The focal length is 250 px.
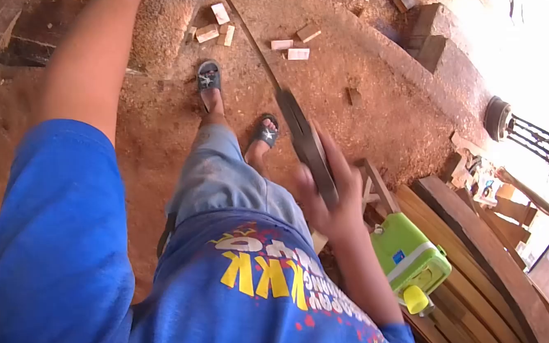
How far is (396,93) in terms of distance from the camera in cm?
125.5

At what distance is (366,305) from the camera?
0.33 meters

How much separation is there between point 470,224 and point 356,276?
1271 millimetres

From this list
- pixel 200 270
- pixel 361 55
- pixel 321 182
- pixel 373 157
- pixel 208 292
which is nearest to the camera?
pixel 208 292

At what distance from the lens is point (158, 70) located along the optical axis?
0.43 meters

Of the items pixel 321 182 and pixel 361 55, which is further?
pixel 361 55

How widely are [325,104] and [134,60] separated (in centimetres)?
99.2

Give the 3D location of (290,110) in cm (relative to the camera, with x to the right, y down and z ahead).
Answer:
(1.8, -6.8, 27.9)

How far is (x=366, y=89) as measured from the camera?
1239mm

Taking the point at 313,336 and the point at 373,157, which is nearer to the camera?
the point at 313,336

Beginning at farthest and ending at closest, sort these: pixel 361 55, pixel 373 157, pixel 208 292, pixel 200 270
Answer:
pixel 373 157 → pixel 361 55 → pixel 200 270 → pixel 208 292

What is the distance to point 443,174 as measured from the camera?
1.46 metres

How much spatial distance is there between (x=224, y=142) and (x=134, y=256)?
1415 mm

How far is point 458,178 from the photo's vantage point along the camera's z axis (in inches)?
56.50

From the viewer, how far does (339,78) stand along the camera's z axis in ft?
3.95

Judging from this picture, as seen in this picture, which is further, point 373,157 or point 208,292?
point 373,157

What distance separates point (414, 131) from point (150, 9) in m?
1.49

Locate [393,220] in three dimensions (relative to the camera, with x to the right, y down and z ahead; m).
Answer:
(0.530, 0.220, 1.014)

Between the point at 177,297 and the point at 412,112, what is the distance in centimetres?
153.7

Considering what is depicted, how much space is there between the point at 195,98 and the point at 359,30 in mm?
879

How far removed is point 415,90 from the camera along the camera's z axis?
1.22 meters

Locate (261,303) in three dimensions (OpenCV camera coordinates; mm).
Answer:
(-9, 113, 195)

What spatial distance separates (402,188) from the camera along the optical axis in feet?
4.89
